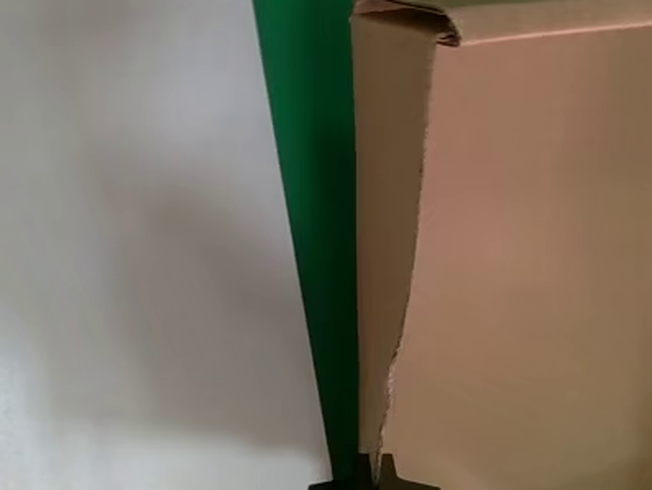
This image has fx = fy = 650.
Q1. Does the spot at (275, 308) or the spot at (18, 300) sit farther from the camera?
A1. the spot at (275, 308)

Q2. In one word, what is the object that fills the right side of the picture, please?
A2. Box

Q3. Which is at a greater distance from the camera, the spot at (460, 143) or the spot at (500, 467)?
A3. the spot at (500, 467)

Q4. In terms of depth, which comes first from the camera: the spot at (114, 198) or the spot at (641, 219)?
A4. the spot at (114, 198)

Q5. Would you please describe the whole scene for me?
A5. A brown cardboard box with a rough, worn-looking edge takes up the right side of the view. To its left are a strip of green and a large pale greyish-white surface with soft shadows on it. The dark tips of what appears to be a gripper are just visible at the bottom edge.

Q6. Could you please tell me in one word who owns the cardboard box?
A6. Unknown

